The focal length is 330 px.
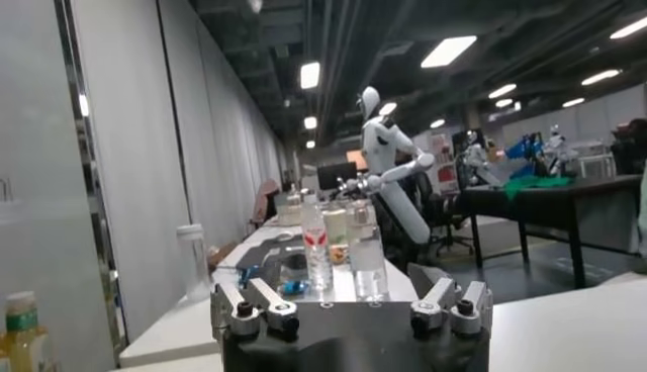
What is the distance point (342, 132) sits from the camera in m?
7.228

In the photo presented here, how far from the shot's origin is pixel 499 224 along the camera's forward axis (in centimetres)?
438.3

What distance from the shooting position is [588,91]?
6.957 m

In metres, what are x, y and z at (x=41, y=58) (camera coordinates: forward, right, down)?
(0.721, -0.615, -0.290)

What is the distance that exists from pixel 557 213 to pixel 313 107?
225.54 inches

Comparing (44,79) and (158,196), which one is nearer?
(44,79)

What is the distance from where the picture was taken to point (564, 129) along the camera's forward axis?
7129 millimetres

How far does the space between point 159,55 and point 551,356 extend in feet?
11.067

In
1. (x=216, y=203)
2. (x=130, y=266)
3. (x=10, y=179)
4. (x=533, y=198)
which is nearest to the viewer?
(x=10, y=179)

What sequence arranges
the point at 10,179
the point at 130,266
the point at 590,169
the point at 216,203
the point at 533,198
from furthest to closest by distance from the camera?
the point at 590,169 > the point at 216,203 > the point at 533,198 > the point at 130,266 > the point at 10,179

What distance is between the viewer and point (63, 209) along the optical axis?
733 millimetres

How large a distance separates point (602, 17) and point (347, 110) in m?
4.747

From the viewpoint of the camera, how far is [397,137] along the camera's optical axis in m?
2.102

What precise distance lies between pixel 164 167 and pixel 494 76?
720.1 centimetres

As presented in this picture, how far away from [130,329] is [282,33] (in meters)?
4.634

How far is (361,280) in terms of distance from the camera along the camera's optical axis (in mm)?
663

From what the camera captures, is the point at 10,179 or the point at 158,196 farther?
the point at 158,196

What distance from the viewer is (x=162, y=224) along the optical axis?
2439 millimetres

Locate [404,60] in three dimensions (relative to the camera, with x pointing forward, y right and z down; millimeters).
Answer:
(6407, 1564, -2525)

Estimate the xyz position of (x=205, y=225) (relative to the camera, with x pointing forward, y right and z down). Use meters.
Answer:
(3.331, -1.182, 0.347)

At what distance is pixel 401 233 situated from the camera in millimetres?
2384

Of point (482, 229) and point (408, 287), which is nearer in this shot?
point (408, 287)

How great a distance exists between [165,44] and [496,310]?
347.7cm
